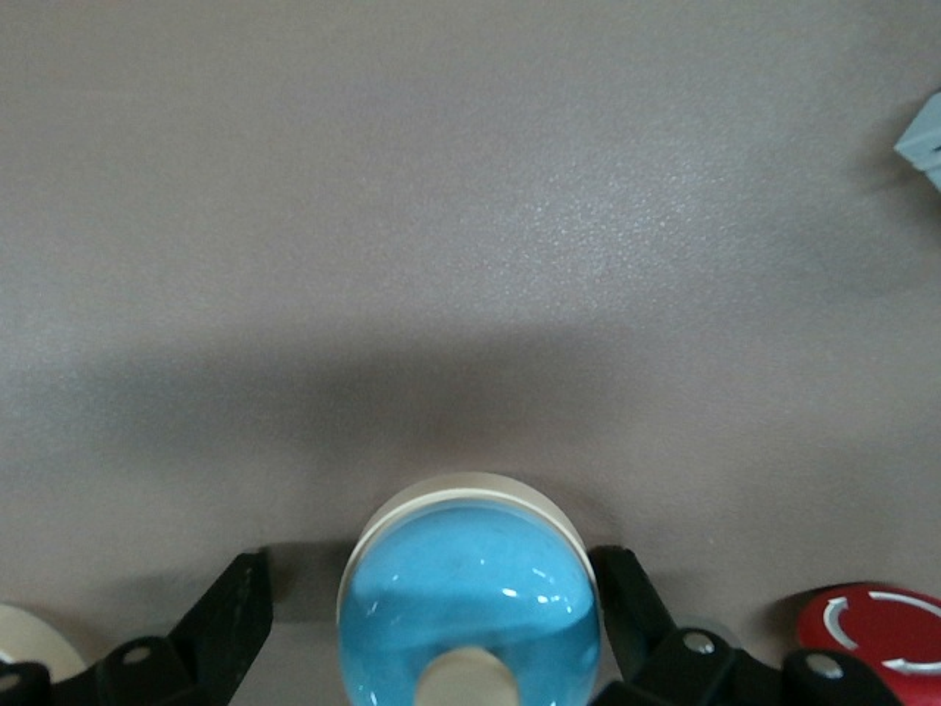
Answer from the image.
Query: How far away from the fingertips is the cream knob at <468, 681>? (in centimeters)
Result: 5.9 centimetres.
